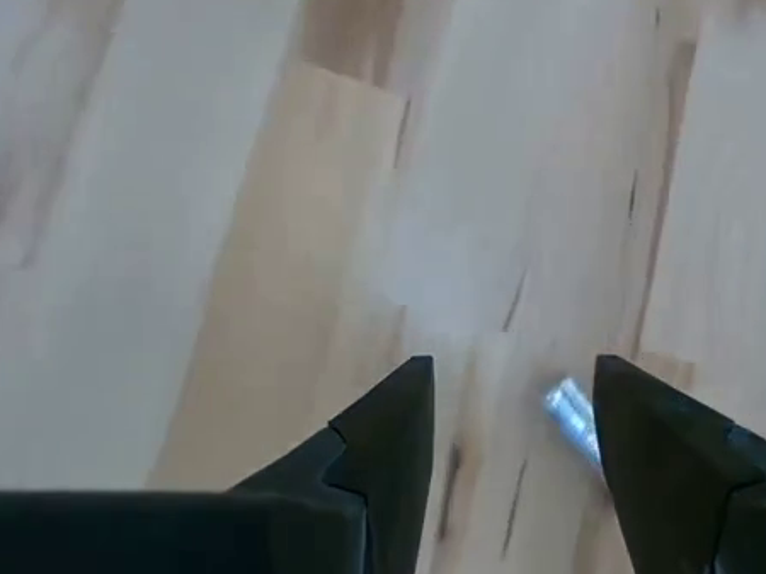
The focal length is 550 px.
<question>Tell me whether the small silver battery near column 567, row 411 is above or below the gripper axis in the wrist view, and how far.
[1] down by 3.7cm
[2] up by 3.7cm</question>
<answer>[1]</answer>
<question>How far is it, along the gripper's heading, from the fingertips to the small silver battery near column 567, row 411?
[1] 4.6cm
[2] 9.8cm
[3] 21.1cm
[4] 2.1cm</question>
<answer>[1]</answer>
<question>Sideways distance, fingertips to the small silver battery near column 567, row 411?
[1] right by 2.2cm
[2] left by 2.2cm</question>
<answer>[1]</answer>
